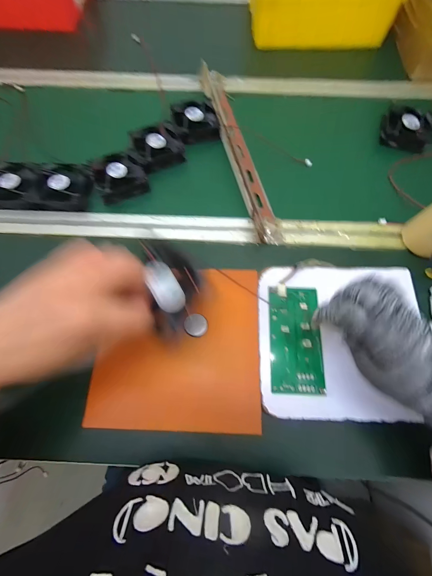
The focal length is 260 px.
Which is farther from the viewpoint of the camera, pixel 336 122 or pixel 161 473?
pixel 336 122

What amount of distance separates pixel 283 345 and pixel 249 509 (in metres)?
0.168

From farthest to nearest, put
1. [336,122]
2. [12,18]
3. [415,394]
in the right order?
[12,18], [336,122], [415,394]

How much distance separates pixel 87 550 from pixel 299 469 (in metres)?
0.228

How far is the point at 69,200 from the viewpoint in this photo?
1.344ft

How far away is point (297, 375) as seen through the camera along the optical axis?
312 mm

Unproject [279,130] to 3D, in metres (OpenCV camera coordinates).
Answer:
(0.124, -0.307, 0.502)

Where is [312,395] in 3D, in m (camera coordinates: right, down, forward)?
(0.115, 0.128, 0.305)

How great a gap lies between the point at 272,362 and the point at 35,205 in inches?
17.00

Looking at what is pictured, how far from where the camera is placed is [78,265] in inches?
7.61

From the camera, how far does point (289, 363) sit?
31.7cm

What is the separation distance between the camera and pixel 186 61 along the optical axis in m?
0.678

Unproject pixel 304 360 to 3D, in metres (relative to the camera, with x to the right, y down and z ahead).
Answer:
(0.109, 0.090, 0.318)

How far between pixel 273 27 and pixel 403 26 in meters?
0.274

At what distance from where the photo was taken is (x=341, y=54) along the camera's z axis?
0.579 m

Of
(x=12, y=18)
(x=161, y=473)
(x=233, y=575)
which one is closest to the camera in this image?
(x=233, y=575)

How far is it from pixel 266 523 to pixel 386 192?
52.0cm

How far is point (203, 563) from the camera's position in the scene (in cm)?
18.0

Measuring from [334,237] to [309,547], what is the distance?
1.188ft

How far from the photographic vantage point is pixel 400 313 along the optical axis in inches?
8.70

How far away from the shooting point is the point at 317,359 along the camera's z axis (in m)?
0.317

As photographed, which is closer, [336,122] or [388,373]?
[388,373]
